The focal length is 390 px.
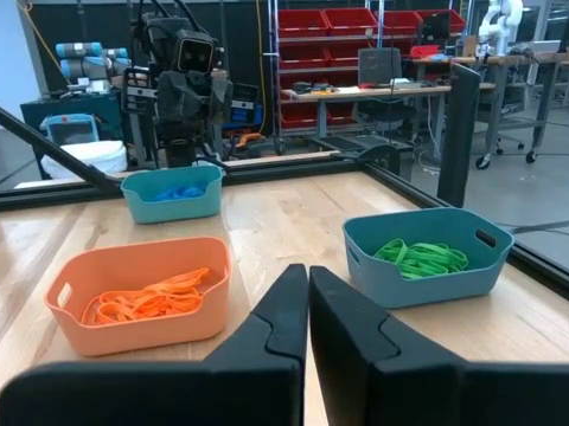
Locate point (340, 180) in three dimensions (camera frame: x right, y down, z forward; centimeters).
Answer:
(10.8, -6.2, 74.6)

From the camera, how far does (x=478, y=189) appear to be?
9.798 feet

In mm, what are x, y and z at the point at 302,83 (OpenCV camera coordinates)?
(163, -1163, 3469)

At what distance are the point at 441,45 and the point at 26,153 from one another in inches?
158.03

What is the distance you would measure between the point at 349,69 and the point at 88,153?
238.4 cm

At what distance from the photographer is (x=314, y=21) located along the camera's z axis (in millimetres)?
3375

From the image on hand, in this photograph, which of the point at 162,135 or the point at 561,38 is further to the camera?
the point at 561,38

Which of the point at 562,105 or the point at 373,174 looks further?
the point at 562,105

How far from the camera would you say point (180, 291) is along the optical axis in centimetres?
36.0

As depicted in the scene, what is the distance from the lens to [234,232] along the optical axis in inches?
21.56

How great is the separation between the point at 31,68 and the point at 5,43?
0.258 m

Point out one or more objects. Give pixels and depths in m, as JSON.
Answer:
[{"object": "dark teal basket", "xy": [440, 286], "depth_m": 0.363}]

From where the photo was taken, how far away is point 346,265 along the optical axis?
453mm

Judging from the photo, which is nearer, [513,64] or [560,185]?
[560,185]

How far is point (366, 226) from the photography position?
43.3cm

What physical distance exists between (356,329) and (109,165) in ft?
7.929

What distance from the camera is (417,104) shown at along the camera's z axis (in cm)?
372.2

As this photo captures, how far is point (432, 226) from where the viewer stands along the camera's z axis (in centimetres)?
45.1
